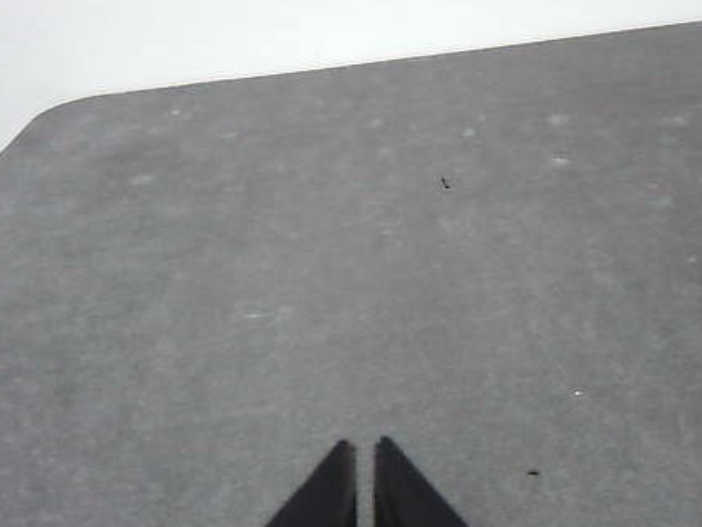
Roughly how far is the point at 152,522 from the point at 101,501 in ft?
0.084

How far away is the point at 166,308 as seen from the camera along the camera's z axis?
0.391 metres

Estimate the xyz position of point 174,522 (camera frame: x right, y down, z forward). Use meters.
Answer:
(-0.063, 0.093, 0.269)

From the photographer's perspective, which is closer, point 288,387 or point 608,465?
point 608,465

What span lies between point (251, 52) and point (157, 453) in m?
0.484

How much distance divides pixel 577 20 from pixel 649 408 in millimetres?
504

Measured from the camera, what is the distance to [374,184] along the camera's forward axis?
48.8 centimetres

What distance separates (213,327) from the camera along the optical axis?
1.213 feet

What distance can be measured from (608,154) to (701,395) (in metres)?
0.233

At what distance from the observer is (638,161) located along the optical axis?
1.548 feet

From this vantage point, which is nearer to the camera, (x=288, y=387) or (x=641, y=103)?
(x=288, y=387)

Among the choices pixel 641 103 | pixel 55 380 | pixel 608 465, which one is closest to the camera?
pixel 608 465

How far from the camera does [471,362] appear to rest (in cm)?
32.4

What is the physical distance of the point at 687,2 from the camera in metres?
0.693

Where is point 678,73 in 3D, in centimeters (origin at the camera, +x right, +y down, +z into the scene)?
(25.8, -15.0, 59.3)

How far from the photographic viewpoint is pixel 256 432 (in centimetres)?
30.3

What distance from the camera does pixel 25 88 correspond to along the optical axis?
2.334ft

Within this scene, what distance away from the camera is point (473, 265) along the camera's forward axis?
39.1 centimetres

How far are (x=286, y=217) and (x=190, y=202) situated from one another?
0.247 ft

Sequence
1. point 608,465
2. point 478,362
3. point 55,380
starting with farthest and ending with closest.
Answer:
1. point 55,380
2. point 478,362
3. point 608,465

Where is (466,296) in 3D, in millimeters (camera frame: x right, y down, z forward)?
(57, 16, 368)

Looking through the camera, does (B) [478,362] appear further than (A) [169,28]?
No

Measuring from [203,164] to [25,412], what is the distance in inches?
10.34
